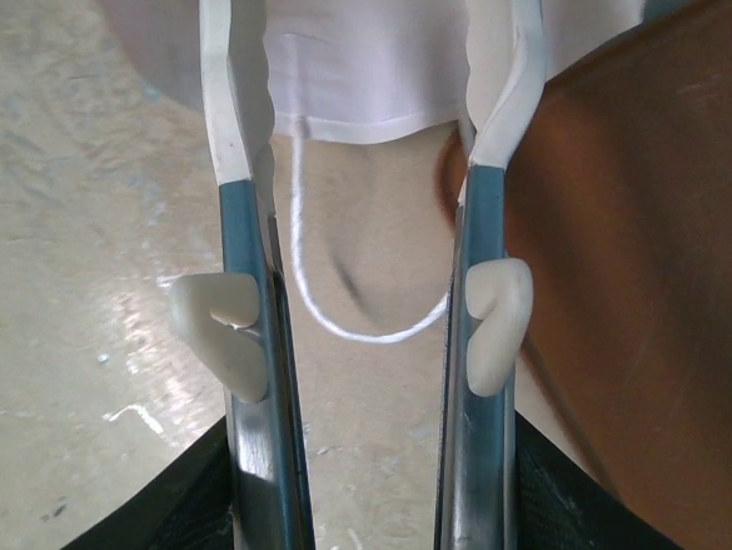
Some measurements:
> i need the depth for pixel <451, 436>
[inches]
Approximately 2.9 in.
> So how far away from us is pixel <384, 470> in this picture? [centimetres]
Approximately 23.3 cm.
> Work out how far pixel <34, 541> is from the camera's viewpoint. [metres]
Approximately 0.237 m.
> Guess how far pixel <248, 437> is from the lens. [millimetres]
Approximately 74 mm.
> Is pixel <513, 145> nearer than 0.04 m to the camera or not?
No.
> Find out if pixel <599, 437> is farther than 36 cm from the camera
No.
